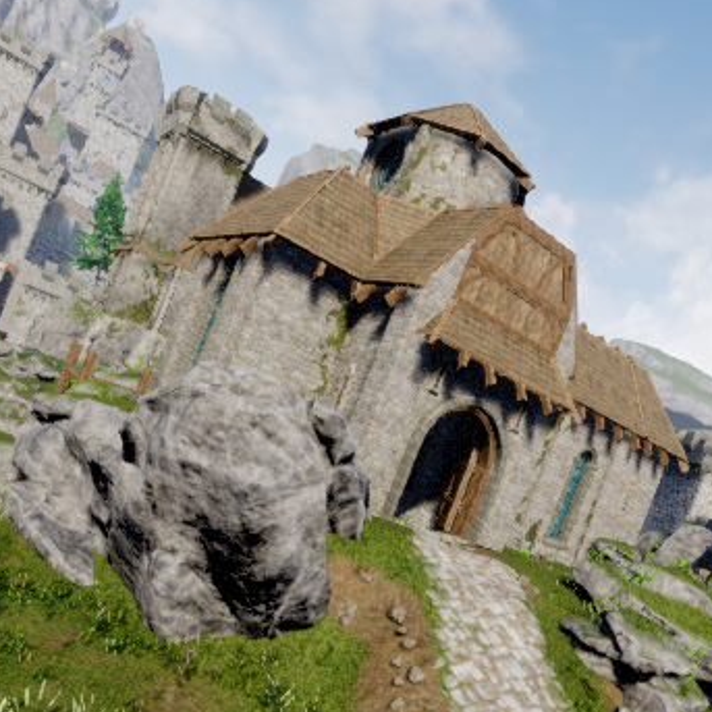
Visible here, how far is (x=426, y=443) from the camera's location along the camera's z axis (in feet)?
93.9

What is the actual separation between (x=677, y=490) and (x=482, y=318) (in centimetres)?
4646

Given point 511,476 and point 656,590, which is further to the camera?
point 511,476

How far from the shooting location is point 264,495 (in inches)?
453

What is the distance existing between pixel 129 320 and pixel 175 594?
156ft

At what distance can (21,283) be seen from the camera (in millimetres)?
79019

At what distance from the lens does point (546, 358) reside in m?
19.9

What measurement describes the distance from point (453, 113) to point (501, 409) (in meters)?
10.5

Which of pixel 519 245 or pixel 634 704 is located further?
pixel 519 245

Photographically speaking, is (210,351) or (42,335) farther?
(42,335)

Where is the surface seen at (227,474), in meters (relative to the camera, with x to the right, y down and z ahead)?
(-2.27, 2.12, 11.57)

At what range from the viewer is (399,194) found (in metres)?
21.7

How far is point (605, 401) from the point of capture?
26282 mm

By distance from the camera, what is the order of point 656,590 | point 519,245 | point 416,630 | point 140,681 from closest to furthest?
point 140,681, point 416,630, point 656,590, point 519,245

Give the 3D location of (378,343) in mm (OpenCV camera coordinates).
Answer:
(627, -278, 18264)

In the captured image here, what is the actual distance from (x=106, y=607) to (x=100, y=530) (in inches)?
97.8

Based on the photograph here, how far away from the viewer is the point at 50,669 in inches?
433

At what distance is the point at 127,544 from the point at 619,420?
20.1 meters

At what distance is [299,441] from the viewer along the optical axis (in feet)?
38.9

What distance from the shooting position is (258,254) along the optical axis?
1865cm

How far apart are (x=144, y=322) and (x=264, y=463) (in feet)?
163

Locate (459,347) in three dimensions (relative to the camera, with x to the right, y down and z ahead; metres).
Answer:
(2.66, -0.15, 17.07)

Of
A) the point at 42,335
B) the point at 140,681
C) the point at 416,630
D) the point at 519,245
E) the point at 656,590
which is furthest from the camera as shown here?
the point at 42,335
